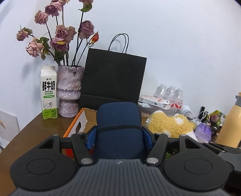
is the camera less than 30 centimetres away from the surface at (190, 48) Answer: no
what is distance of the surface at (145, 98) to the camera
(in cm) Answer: The depth is 51.7 centimetres.
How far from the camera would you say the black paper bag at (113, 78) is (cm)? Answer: The camera is 46.7 centimetres from the black paper bag at (113, 78).
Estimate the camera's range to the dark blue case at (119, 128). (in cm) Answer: Close to 12.8 centimetres.
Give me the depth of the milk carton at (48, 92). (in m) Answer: I'd estimate 0.410 metres.
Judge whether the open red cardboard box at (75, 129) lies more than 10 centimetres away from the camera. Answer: yes
